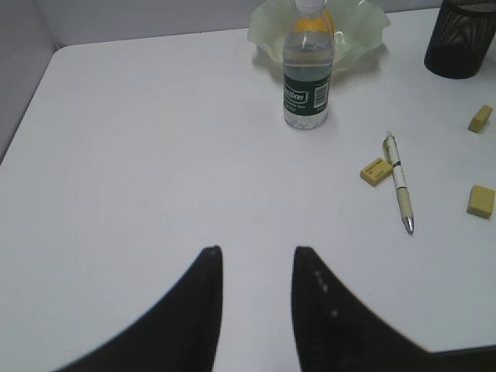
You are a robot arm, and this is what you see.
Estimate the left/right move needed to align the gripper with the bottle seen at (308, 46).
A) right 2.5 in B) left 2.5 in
A) right 2.5 in
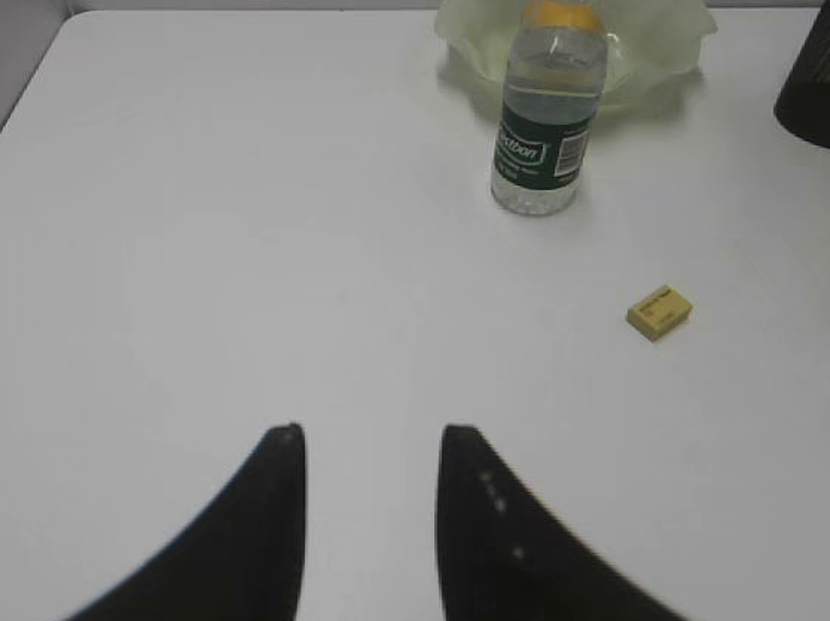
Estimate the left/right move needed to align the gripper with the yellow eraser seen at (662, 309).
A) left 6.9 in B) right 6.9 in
B) right 6.9 in
